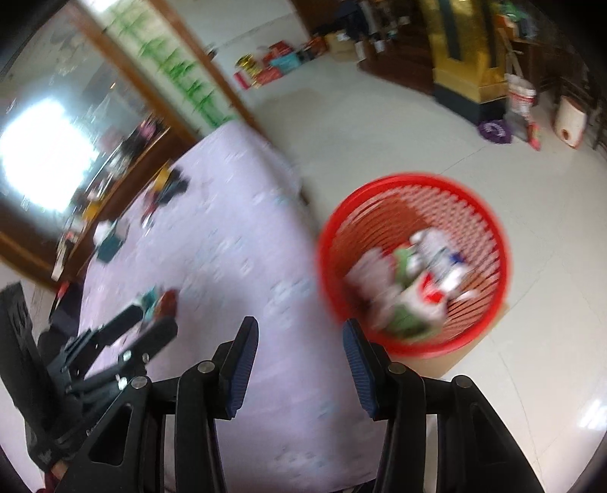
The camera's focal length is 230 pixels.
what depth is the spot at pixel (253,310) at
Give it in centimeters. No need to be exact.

28 cm

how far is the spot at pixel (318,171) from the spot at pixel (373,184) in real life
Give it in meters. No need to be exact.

1.30 m

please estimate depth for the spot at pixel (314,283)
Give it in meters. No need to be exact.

0.26 m

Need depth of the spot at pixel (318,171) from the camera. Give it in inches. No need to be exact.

57 in

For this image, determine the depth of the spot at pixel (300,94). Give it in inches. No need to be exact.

87 in

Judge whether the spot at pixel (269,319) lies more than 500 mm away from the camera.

nope

